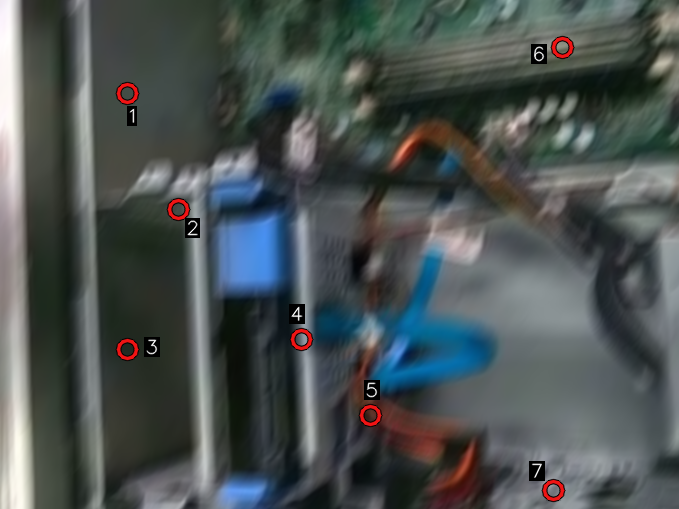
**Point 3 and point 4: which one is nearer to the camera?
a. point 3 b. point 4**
b

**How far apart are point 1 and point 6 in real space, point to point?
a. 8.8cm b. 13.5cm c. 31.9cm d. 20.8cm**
d

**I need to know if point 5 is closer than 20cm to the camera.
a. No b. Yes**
a

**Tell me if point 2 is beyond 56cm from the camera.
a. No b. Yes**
a

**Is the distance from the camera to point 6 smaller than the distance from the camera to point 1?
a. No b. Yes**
a

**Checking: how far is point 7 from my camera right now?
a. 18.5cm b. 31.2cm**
b

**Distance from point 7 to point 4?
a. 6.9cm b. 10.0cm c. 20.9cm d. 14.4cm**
d

